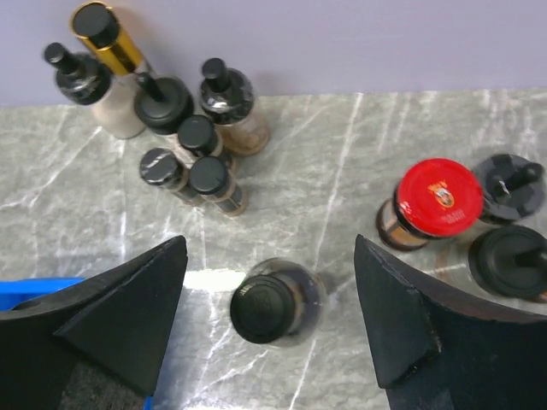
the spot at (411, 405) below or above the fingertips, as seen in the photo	Below
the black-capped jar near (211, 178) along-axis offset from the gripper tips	5.8 in
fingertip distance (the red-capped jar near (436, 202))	7.1 in
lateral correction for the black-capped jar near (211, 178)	Left 2.5 in
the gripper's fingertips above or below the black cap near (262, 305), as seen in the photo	Above
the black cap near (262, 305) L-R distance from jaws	Left 0.1 in
